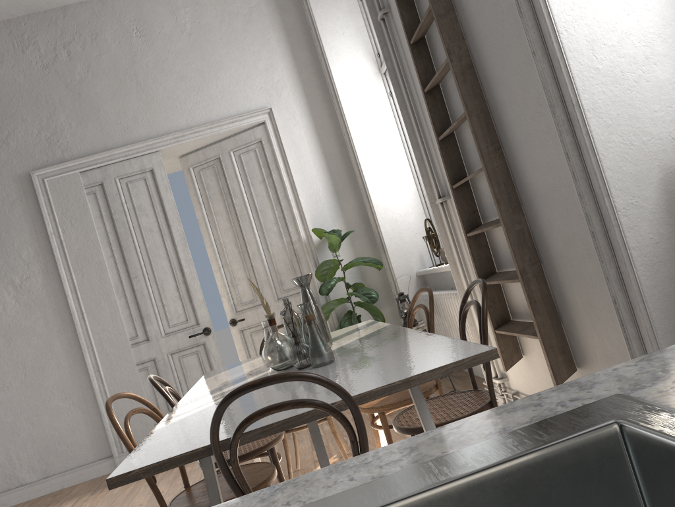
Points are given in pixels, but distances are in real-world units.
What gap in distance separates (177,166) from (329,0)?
2.40 metres

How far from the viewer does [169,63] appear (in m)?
5.80

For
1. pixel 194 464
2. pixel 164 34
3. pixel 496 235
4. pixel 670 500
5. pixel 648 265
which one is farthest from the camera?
pixel 164 34

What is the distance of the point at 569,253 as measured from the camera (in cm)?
227

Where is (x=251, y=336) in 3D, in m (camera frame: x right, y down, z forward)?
(-0.89, 0.80, 6.05)

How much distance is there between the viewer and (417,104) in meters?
3.46

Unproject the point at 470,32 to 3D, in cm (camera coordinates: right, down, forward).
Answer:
(58, -97, 252)

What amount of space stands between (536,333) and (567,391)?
2180 millimetres

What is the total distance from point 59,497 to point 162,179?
300 cm

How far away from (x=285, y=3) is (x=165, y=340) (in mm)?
3580

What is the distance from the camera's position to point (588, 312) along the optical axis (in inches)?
88.9

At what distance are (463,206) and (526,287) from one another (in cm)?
67

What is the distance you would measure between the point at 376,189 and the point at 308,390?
3.85 m

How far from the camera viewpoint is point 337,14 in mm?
5630

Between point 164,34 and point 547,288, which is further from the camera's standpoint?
point 164,34

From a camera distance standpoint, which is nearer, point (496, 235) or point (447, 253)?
point (496, 235)

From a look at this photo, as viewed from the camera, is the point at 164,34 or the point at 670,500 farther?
the point at 164,34

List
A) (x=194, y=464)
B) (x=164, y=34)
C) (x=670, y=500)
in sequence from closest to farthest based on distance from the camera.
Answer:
(x=670, y=500) < (x=194, y=464) < (x=164, y=34)

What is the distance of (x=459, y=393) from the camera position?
261 cm

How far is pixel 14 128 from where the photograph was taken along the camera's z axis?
5.60 meters

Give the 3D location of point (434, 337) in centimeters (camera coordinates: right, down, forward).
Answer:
(36, 30, 218)

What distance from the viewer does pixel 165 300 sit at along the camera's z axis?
5676mm

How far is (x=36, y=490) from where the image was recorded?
537cm
